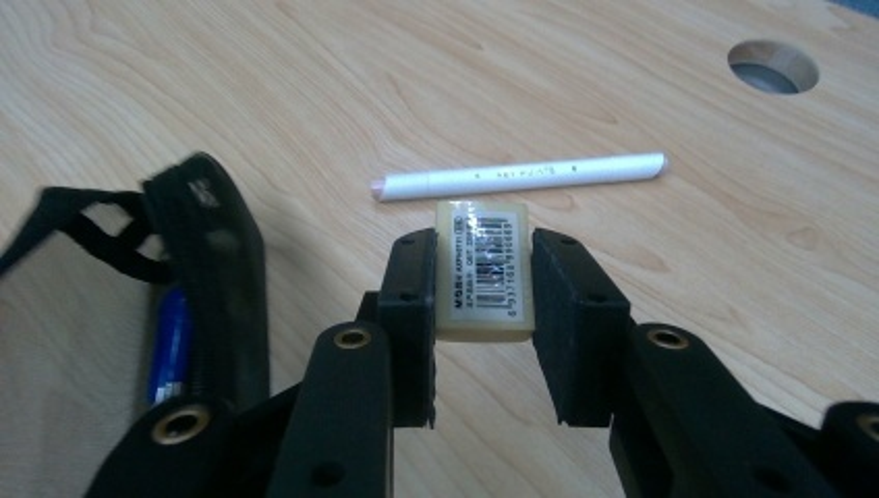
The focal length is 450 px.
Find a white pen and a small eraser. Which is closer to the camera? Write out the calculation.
White pen: at (639, 167), depth ≈ 22.0 cm
Small eraser: at (484, 254), depth ≈ 10.4 cm
Compare the depths: 10.4 < 22.0
Closer to the camera: small eraser
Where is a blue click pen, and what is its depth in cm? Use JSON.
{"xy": [175, 322], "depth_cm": 18.8}
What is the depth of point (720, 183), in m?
0.226
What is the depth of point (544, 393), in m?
0.177
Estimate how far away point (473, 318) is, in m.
0.095
